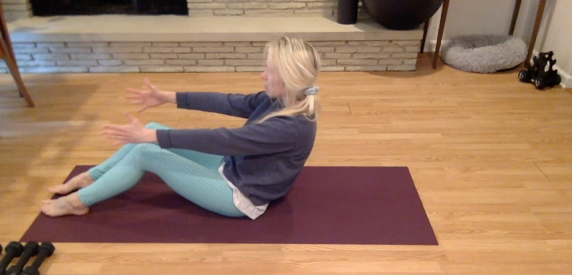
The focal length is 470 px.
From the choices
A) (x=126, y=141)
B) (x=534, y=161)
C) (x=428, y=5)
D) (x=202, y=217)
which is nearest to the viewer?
(x=126, y=141)

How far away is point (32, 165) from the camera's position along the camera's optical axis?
2.02m

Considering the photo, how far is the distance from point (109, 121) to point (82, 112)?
0.20m

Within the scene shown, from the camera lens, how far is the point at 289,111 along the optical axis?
1.43 metres

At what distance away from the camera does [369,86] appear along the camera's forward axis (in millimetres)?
2871

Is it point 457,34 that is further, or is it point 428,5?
point 457,34

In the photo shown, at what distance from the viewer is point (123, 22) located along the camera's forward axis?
3.13 meters

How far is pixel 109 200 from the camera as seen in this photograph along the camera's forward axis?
1.77 meters

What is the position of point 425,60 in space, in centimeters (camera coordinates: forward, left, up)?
(328, -98, 54)

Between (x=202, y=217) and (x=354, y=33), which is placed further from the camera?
(x=354, y=33)

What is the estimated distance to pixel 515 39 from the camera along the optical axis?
316 cm

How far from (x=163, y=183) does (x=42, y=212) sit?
1.45ft

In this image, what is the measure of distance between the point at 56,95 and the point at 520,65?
2.97m

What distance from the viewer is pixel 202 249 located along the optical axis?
1564 millimetres

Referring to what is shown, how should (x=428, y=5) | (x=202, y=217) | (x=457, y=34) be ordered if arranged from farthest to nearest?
(x=457, y=34), (x=428, y=5), (x=202, y=217)

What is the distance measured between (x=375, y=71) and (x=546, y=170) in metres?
1.33

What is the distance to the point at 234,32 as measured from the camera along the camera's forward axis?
116 inches

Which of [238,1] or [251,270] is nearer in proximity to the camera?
[251,270]

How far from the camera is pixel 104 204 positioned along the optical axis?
5.76ft

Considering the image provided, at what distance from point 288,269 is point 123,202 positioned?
2.31 feet

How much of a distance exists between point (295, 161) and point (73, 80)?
6.62ft

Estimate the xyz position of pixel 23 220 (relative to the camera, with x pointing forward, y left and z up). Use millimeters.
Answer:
(1688, 942, -298)

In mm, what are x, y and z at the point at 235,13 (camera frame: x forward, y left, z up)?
(3295, 354, 867)
